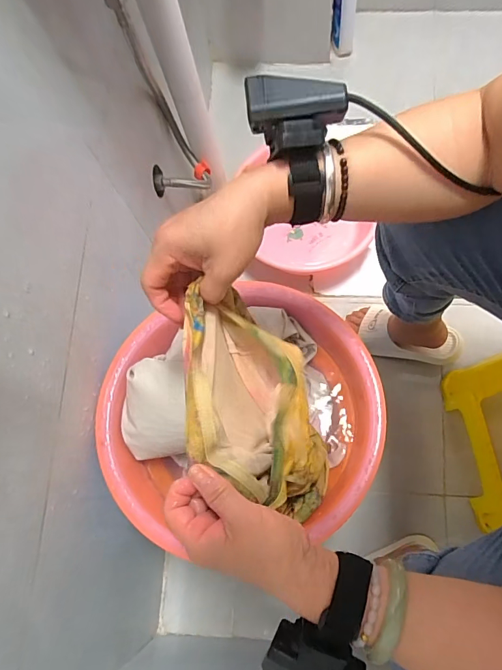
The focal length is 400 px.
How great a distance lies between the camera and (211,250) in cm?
32.6

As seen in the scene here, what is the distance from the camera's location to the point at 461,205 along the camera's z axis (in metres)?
0.336

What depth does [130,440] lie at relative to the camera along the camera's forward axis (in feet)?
1.621

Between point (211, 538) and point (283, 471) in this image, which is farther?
point (283, 471)

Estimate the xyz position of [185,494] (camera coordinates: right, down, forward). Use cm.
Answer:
(-4.6, 11.9, 28.0)

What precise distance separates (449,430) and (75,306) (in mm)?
660

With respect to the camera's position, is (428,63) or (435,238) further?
(428,63)

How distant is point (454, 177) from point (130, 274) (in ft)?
1.494

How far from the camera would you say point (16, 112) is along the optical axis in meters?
0.439

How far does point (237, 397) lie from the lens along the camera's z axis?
367mm

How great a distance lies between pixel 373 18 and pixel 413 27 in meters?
0.102

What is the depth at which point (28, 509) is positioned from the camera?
0.397 meters

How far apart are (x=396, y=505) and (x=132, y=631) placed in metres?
0.510

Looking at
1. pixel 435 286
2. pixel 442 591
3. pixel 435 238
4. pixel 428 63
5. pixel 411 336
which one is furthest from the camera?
pixel 428 63

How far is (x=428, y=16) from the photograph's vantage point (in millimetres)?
1064

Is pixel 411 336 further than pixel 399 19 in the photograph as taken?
No

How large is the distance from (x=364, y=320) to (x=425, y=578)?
580 mm

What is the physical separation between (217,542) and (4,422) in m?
0.244

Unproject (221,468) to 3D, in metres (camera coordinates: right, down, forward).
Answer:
(-0.020, 0.103, 0.287)

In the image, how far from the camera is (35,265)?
44.6 cm

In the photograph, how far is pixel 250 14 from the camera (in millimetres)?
1064

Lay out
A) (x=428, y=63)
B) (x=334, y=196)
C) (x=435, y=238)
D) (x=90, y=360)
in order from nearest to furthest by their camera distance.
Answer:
(x=334, y=196)
(x=435, y=238)
(x=90, y=360)
(x=428, y=63)

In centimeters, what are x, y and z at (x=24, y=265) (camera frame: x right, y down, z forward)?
(-21.2, -5.6, 43.4)
